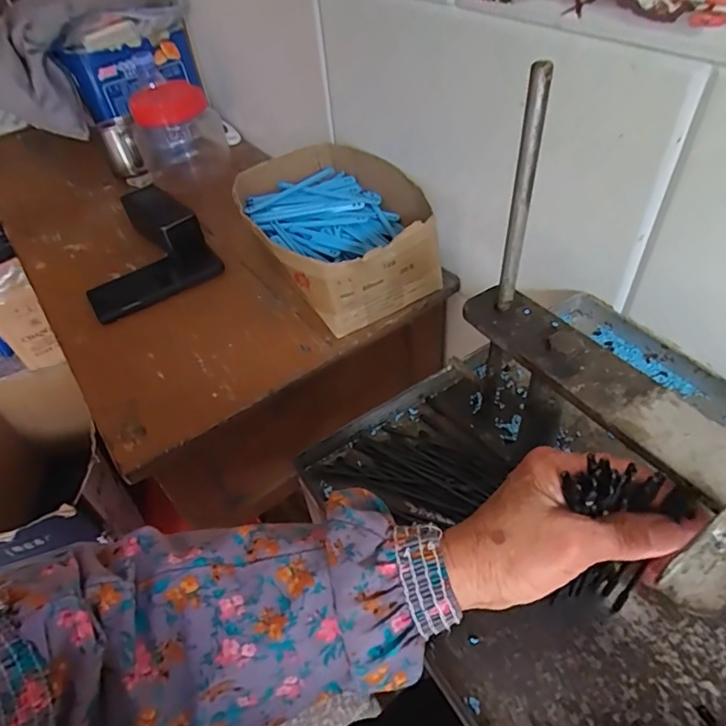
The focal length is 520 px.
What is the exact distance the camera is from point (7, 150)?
969 millimetres

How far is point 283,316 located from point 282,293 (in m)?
0.037

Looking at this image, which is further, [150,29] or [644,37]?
[150,29]

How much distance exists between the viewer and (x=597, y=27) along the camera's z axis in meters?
0.360

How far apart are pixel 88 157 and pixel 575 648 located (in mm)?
942

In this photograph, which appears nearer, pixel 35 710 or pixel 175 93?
pixel 35 710

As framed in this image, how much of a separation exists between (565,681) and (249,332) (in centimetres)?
44.4

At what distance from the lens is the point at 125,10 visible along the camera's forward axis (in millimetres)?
782

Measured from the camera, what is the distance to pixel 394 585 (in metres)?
0.261

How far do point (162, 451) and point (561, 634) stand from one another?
36.2cm

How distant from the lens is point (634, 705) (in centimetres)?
28.4

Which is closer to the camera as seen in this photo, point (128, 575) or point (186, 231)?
point (128, 575)

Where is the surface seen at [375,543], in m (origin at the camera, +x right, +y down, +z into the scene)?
(0.006, 0.094, 0.272)

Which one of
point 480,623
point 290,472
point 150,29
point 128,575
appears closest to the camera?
point 128,575

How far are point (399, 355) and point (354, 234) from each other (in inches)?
6.13

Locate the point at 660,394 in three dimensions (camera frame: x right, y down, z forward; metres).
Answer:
(0.161, 0.017, 0.282)

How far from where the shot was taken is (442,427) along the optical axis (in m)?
0.419

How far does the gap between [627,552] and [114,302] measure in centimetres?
60.4

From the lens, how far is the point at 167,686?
0.252 metres

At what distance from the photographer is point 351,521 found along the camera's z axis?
0.896ft

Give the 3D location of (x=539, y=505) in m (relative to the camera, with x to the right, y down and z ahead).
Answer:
(0.087, 0.071, 0.258)

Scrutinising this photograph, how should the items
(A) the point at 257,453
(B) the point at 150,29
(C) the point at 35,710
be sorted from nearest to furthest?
(C) the point at 35,710
(A) the point at 257,453
(B) the point at 150,29

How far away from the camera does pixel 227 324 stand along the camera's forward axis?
0.608 meters
